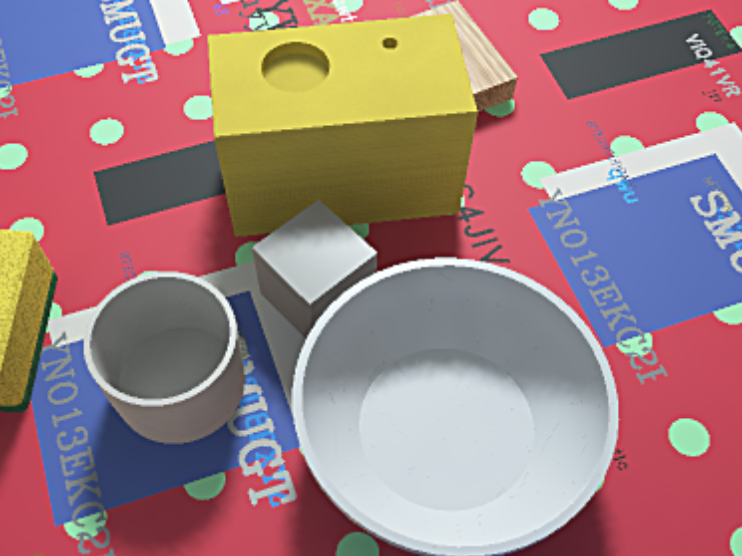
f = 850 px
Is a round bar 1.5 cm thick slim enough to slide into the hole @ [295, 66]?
Yes.
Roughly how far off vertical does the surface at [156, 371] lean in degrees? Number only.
90
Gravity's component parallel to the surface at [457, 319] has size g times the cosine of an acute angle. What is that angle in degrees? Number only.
49
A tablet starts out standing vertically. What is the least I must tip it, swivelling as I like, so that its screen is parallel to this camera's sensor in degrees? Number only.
58
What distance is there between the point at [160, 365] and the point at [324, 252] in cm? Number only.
8.5
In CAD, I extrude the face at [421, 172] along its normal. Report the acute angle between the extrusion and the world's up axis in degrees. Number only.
90
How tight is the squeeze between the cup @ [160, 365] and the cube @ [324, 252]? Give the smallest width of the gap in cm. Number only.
2.4
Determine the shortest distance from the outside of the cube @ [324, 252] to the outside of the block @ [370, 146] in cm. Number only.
1.1
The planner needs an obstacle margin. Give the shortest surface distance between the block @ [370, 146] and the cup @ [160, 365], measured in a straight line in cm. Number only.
4.8
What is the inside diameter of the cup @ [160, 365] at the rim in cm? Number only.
5.3
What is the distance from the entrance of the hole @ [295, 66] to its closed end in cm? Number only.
0.6
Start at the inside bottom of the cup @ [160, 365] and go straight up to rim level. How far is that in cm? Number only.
3.9
